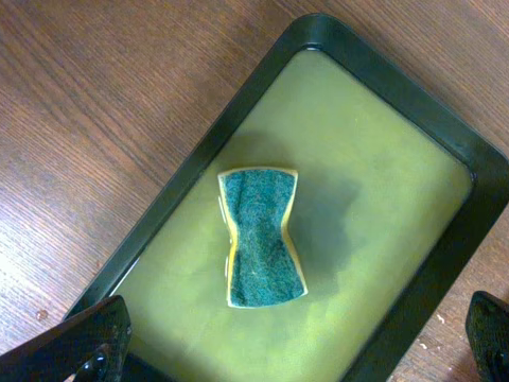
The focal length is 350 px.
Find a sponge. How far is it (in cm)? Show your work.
Pixel: (265, 279)
Endpoints: (258, 168), (268, 306)
Span in pixels = √((268 − 258)² + (306 − 168)²) = 138 px
Physical span ≈ 9.0 cm
Distance = focal length × physical span ÷ span in pixels = 350 × 9.0 ÷ 138 = 22.8 cm
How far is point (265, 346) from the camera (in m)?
0.252
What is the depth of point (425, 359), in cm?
27.0
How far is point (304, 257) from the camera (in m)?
0.256
